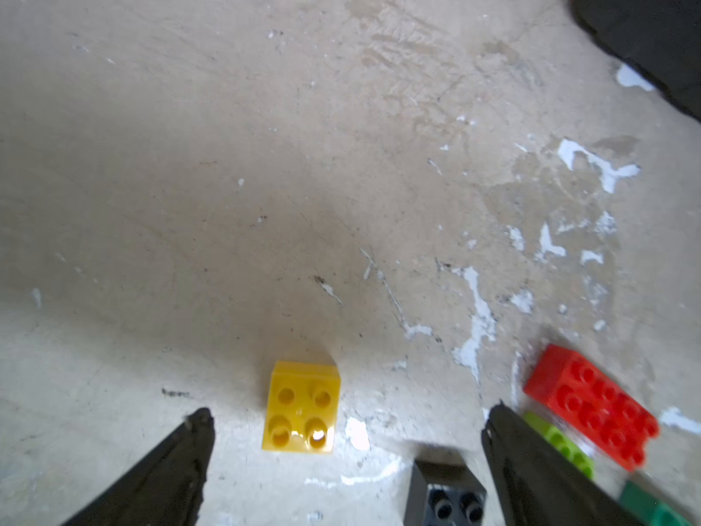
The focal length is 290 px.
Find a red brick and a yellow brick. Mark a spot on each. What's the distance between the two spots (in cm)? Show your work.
Red brick: at (591, 405), depth ≈ 15.6 cm
Yellow brick: at (300, 406), depth ≈ 13.0 cm
Offset across the image ≈ 15.0 cm
Depth offset = 15.6 − 13.0 = 2.6 cm
Distance = √(offset across the image² + depth offset²) = √(15.0² + 2.6²) = 15.2 cm
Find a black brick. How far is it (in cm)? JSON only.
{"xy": [444, 492], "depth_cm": 14.1}
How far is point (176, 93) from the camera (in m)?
0.148
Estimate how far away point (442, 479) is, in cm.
14.6
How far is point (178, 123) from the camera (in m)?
0.148
